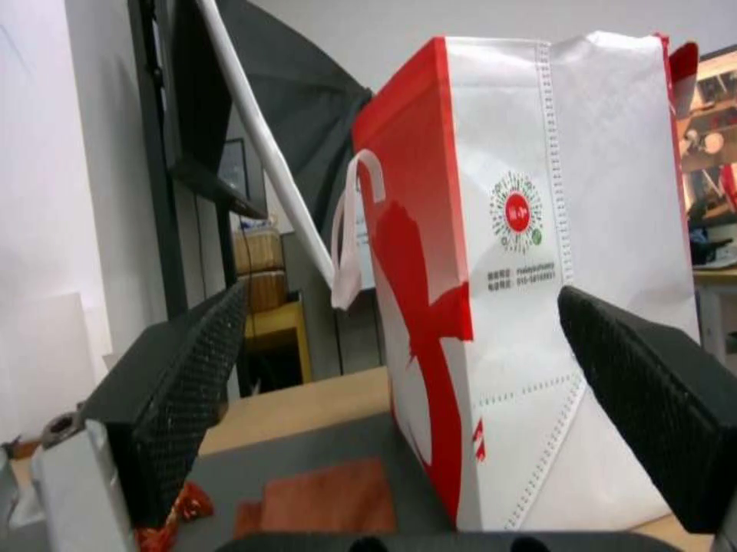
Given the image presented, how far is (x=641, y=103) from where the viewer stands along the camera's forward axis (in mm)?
287

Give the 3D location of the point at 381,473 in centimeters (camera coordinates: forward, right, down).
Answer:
(40.7, 1.3, 15.8)

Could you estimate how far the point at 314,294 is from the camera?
2.693m

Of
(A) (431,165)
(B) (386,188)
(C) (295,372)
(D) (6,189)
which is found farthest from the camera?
(C) (295,372)

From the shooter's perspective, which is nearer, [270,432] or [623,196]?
[623,196]

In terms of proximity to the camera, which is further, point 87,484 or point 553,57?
point 553,57

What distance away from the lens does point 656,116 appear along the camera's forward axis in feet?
0.947

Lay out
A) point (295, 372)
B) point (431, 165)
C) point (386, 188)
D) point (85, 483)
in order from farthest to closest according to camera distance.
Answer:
1. point (295, 372)
2. point (386, 188)
3. point (431, 165)
4. point (85, 483)

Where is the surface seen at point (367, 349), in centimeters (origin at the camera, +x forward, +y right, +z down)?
(275.3, -1.7, 38.2)

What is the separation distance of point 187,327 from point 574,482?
0.298m

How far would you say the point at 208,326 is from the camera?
3.74 inches

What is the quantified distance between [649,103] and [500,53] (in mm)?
123

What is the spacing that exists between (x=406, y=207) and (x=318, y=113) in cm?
80.3

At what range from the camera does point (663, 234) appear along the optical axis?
29.2 centimetres

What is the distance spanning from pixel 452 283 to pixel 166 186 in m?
0.895

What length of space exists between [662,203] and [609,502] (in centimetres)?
18.0

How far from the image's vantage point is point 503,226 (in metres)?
0.269

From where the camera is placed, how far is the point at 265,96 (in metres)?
0.960

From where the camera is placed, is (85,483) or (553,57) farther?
(553,57)

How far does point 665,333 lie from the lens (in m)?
0.092

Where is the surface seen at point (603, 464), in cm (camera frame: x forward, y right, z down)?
(28.9, 18.1, 10.8)

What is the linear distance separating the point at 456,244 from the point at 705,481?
0.195 m

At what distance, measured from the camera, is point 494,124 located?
269 millimetres
